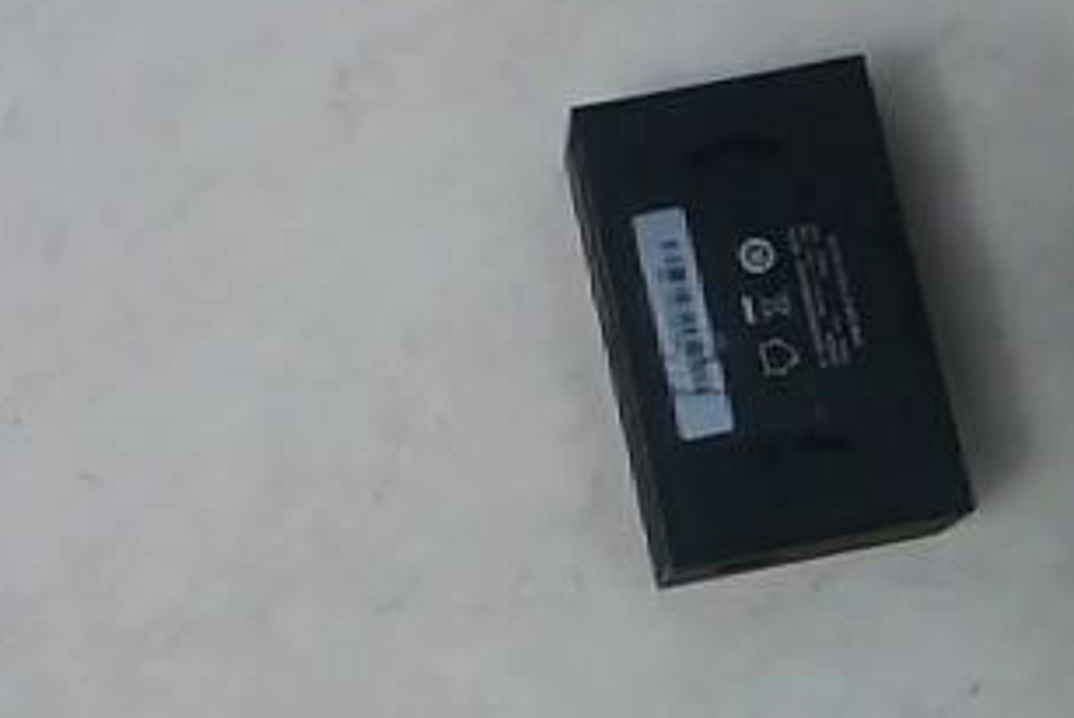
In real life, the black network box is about 3.2 inches long.
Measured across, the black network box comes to 2.1 inches.
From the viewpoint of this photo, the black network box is 11.3 inches away.
